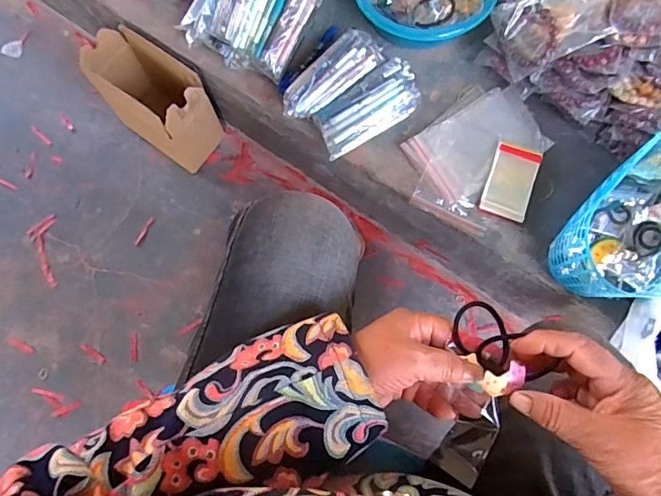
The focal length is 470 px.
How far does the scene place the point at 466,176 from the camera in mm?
713

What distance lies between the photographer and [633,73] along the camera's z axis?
67.9cm

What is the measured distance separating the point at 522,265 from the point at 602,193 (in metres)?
0.141

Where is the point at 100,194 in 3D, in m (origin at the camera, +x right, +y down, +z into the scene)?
(-0.451, -0.105, 0.924)

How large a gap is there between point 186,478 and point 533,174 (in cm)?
62.6

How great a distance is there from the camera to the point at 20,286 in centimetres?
88.6

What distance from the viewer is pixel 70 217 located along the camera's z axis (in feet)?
3.004

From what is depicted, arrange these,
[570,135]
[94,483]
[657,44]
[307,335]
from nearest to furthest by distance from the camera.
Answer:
[94,483] → [307,335] → [657,44] → [570,135]

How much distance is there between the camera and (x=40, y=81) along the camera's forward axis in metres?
0.991

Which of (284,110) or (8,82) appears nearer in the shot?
(284,110)

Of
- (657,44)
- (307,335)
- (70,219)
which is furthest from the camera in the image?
(70,219)

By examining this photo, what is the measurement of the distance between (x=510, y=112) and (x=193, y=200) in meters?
0.596

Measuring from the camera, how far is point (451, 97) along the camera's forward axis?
0.759 meters

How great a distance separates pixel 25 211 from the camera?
0.918m

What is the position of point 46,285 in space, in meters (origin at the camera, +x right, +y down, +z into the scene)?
(-0.533, 0.070, 0.882)

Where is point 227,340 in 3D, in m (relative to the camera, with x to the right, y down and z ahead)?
(-0.081, 0.073, 0.371)

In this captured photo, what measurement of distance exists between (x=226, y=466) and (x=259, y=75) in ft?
2.125

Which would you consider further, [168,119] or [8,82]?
[8,82]

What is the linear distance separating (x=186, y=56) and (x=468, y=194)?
1.701 ft

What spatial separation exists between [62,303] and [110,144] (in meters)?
0.323

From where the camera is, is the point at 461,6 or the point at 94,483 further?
the point at 461,6

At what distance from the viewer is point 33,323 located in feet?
2.864

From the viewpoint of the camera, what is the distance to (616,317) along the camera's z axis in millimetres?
642
